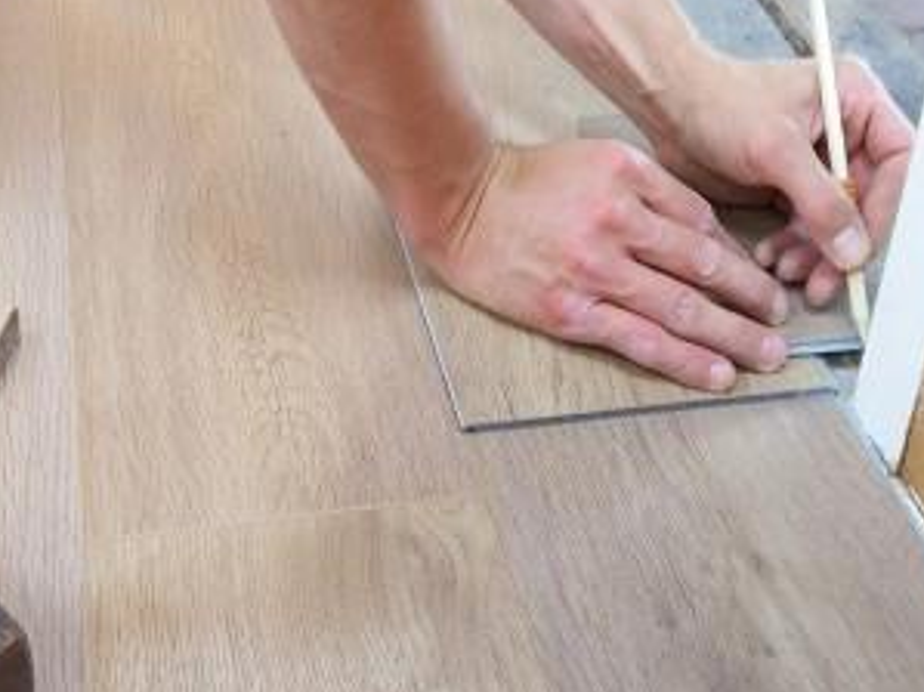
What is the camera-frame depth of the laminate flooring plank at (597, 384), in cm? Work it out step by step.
Edges: (407, 275), (839, 384)
Real size parallel to the image plane ≈ 31.0 cm
Size in pixels = √((839 - 407)² + (384 - 275)²) = 446 px
Focal length ≈ 1600 px
Depth = focal length · real size / size in pixels = 1600 · 31.0 / 446 = 111.2 cm
